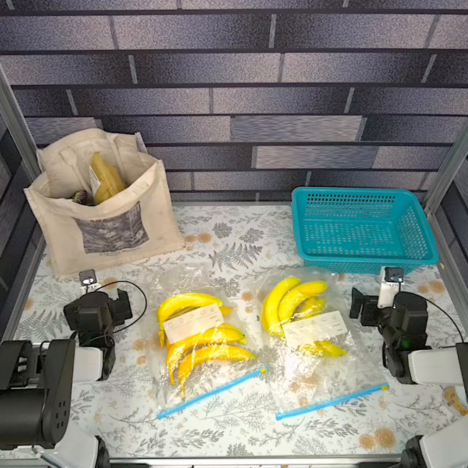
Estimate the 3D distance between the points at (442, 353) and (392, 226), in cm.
61.9
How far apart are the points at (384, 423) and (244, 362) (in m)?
0.317
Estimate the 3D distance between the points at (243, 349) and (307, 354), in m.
0.145
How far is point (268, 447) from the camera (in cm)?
80.2
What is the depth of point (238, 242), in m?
1.143
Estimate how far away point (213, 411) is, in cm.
84.7
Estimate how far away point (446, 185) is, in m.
1.185
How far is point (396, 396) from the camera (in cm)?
86.8
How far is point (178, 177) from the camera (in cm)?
120.5
